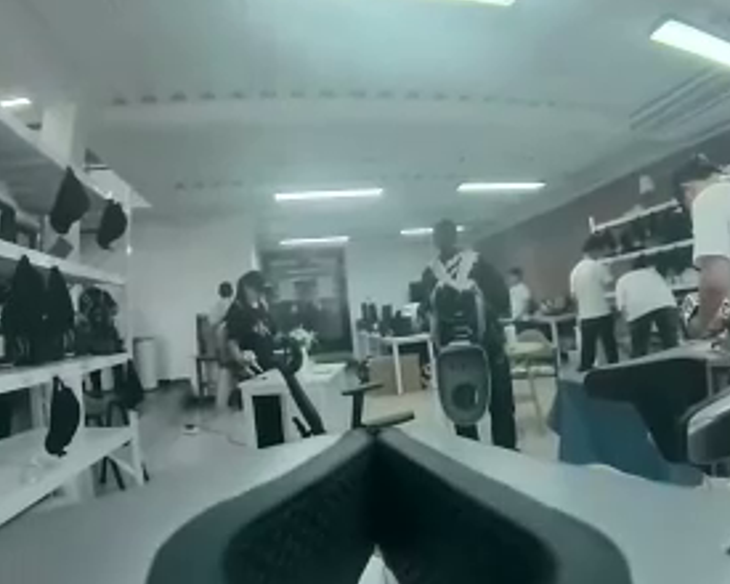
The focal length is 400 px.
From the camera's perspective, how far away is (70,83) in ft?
6.710

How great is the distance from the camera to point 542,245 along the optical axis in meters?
5.153

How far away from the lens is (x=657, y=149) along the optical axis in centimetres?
386.7

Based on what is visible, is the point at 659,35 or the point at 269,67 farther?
the point at 269,67

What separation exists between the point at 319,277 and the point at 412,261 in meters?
1.252

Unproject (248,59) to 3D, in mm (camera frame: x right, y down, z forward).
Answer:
(-793, -1553, 2359)

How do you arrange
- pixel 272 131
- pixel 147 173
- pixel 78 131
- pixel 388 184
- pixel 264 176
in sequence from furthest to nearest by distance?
1. pixel 388 184
2. pixel 264 176
3. pixel 147 173
4. pixel 272 131
5. pixel 78 131

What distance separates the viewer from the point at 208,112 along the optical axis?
2802 millimetres

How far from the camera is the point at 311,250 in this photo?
16.817 ft

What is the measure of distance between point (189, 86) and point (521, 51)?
8.125ft

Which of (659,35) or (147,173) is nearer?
(659,35)

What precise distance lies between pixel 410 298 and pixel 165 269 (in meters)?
3.332

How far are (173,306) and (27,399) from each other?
3193 mm

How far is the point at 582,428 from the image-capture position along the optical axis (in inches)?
60.01

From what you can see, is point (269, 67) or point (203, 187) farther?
point (203, 187)

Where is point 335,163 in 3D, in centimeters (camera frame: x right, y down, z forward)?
(-33.2, -146.1, 437.4)

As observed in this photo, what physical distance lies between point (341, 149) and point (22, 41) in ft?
9.795

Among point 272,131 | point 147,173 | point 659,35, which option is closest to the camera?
point 659,35

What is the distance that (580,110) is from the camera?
349.3cm

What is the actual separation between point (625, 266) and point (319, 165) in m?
3.754

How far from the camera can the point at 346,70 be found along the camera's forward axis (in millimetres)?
2625

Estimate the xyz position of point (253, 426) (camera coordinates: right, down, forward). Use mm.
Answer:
(-731, 900, 2582)

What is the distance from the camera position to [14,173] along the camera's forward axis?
53.55 inches
